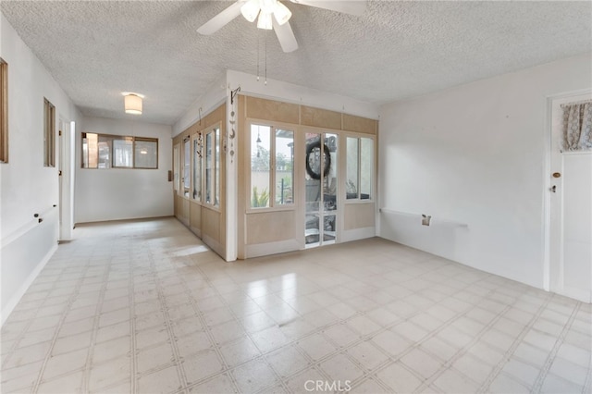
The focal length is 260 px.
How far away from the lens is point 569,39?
2.64 metres

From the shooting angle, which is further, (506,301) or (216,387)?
(506,301)

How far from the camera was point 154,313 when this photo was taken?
2.42 meters

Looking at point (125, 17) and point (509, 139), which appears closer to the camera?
point (125, 17)

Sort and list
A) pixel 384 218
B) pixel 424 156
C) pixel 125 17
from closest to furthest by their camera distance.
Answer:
pixel 125 17 < pixel 424 156 < pixel 384 218

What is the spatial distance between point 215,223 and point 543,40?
4.79 meters

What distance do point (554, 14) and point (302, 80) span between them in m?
2.79

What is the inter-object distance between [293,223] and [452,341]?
2813 millimetres

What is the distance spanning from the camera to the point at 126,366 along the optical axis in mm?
1746

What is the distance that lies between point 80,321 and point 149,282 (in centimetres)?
85

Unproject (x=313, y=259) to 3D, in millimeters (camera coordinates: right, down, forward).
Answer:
(270, 984, 4086)

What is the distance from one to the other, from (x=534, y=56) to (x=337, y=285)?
11.6 ft

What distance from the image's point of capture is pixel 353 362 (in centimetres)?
182

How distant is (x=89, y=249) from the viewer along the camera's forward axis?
4.39m

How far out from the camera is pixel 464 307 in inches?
104

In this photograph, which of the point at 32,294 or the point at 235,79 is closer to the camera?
the point at 32,294

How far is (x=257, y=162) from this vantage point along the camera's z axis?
411 cm

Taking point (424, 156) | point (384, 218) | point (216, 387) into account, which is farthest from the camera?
point (384, 218)

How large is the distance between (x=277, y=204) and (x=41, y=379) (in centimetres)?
315

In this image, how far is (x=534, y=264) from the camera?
10.6 feet

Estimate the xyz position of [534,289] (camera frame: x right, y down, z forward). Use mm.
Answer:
(2869, 1120, 3123)

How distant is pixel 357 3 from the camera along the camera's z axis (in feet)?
5.87

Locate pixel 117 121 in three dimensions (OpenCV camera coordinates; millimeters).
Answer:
(-4790, -2017, 6938)
